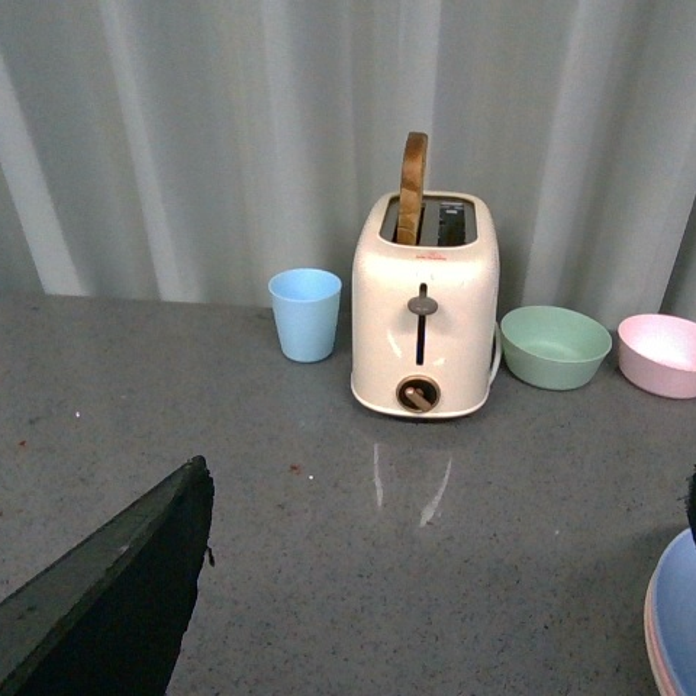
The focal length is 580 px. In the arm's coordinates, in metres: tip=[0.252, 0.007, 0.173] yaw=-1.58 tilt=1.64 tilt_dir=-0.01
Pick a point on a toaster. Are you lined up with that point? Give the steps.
Toaster: pixel (424, 297)
Where the gripper would land if lowered vertically: below the image
Error right in the image ≈ 0.017 m
Error up in the image ≈ 0.361 m
Image right, in the arm's axes = (cos(yaw), sin(yaw)) = (cos(-1.58), sin(-1.58)) = (-0.009, -1.000)
Image up, in the arm's axes = (-sin(yaw), cos(yaw)) = (1.000, -0.009)
Move = error right × image right + error up × image up = 0.017 × (-0.009, -1.000) + 0.361 × (1.000, -0.009) = (0.361, -0.020) m
Target = tip + move = (0.252, 0.007) + (0.361, -0.020) = (0.613, -0.013) m
Length of the move = √(0.361² + (-0.020)²) = 0.362 m
Lined up (within 0.02 m)? 0.362 ≥ 0.02, so no
